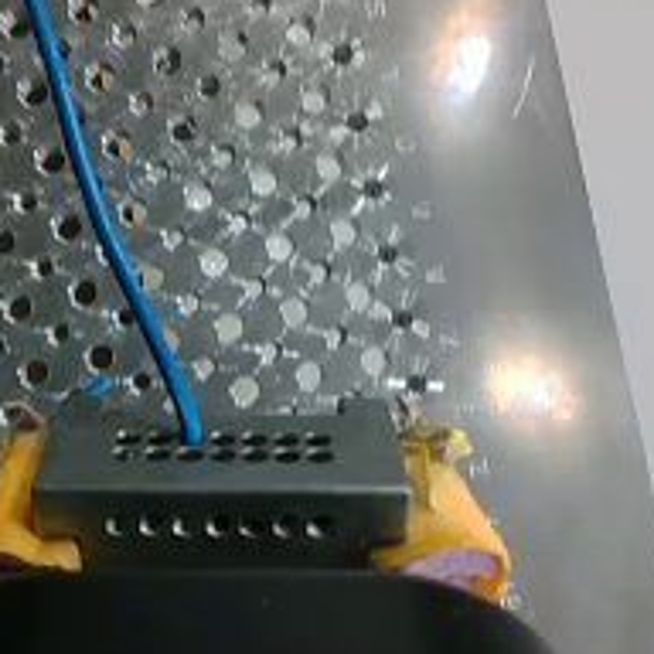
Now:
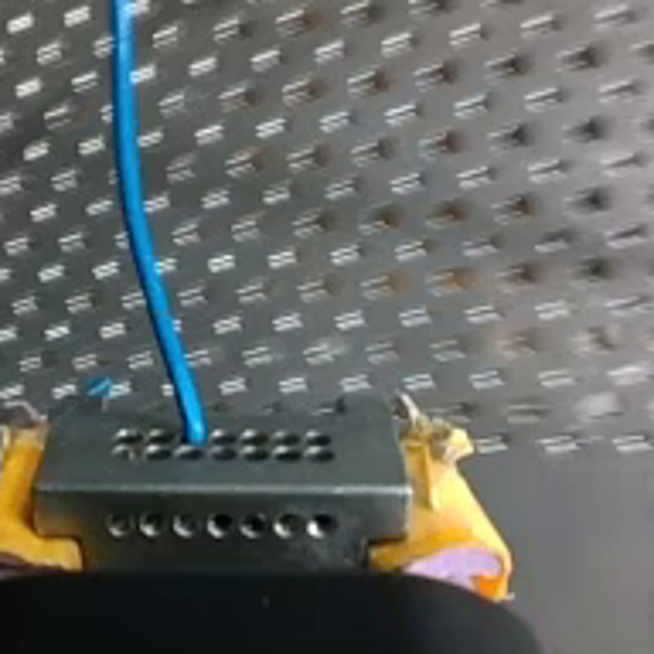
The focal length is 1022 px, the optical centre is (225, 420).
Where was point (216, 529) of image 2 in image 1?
moved
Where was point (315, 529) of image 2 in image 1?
moved
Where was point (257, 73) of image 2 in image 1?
out of view
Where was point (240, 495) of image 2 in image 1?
moved
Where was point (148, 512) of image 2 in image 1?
moved
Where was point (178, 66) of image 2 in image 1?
out of view
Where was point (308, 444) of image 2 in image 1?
on the gripper
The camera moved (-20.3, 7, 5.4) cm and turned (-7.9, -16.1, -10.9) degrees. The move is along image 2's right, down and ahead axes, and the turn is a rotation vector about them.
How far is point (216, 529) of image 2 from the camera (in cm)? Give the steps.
Same point in image 1: it moved, so can't triangulate
Depth by eye ≈ 11.9 cm
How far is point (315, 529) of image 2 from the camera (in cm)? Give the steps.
Same point in image 1: it moved, so can't triangulate
Depth by eye ≈ 11.8 cm
